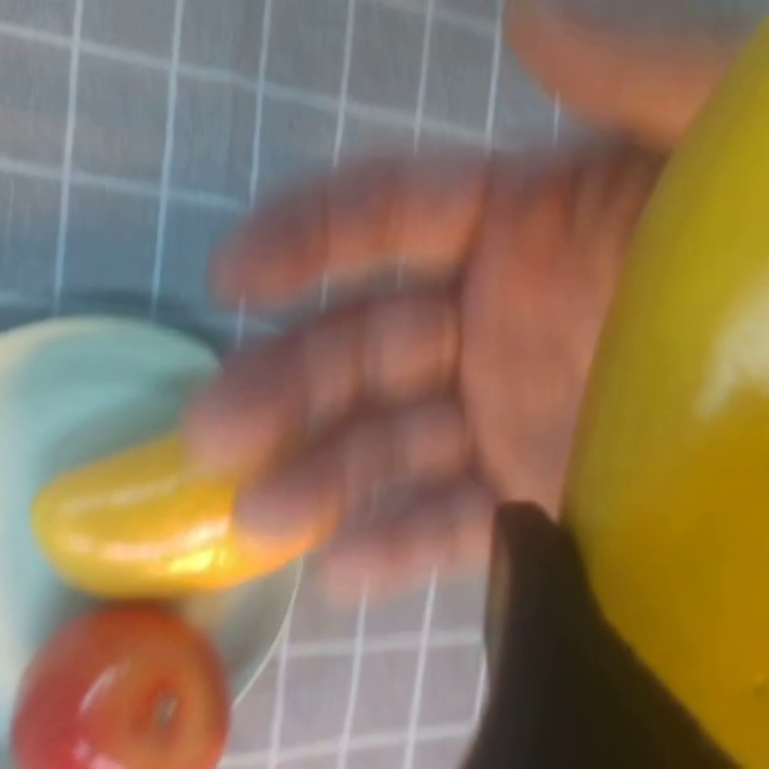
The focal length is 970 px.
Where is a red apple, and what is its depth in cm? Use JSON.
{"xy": [124, 689], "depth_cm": 34.0}
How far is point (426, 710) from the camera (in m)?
0.50
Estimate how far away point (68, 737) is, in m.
0.34
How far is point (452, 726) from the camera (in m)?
0.51
